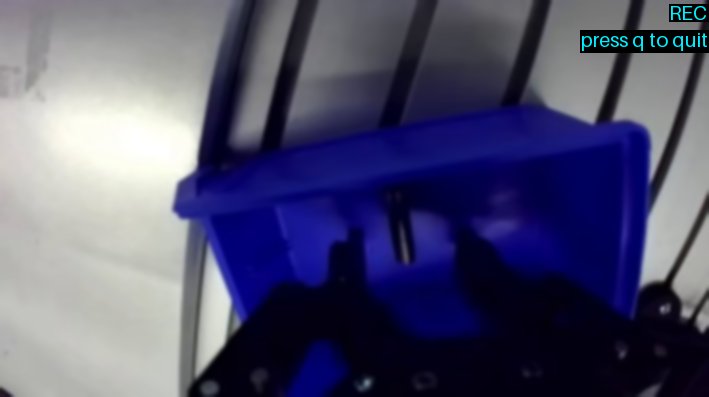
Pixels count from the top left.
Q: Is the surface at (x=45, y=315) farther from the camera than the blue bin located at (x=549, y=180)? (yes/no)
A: yes
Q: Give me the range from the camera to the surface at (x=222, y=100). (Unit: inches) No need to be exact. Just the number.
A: 7
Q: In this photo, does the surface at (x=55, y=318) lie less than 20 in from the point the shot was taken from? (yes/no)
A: yes
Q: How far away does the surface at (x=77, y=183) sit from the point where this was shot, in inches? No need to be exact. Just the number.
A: 8
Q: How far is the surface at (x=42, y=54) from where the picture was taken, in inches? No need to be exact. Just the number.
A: 7
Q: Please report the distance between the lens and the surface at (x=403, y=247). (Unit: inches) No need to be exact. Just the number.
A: 7
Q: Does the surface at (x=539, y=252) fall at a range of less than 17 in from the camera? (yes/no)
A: yes
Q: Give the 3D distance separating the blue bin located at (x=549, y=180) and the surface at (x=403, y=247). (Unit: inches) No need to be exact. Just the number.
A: 3
